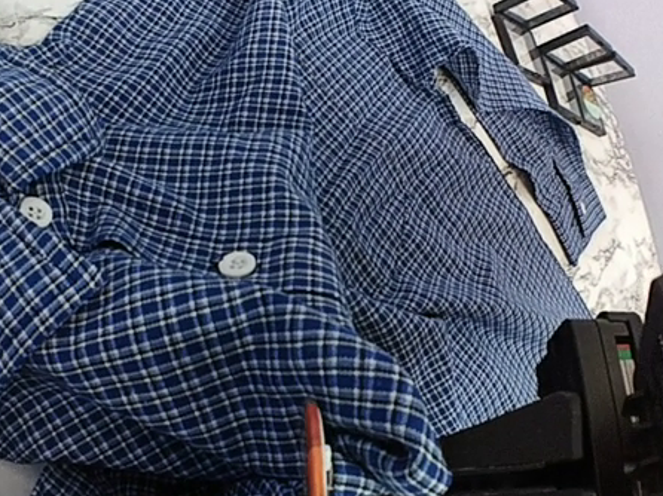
> Need depth of the surface at (39,470) from the camera. Measure in m. Number only.
0.157
> Which is farther from the spot the photo was taken from, the surface at (584,213) or the surface at (208,69)?
surface at (584,213)
> how much deeper in the frame is the surface at (518,392) than the surface at (23,308)
Measure in m. Number only.
0.201
> Depth of the surface at (477,118) from the viewer? Measure in m. Number only.
0.381
> Tell me if the surface at (601,432) is nearer to the camera than 0.09 m. Return a boolean.
False
> What's the spatial distance between the surface at (601,432) and the surface at (208,69)? Measure in m. Number only.
0.229
> How far do you reckon the surface at (518,392) is from the surface at (23,308)? Measure in m. Number only.
0.305
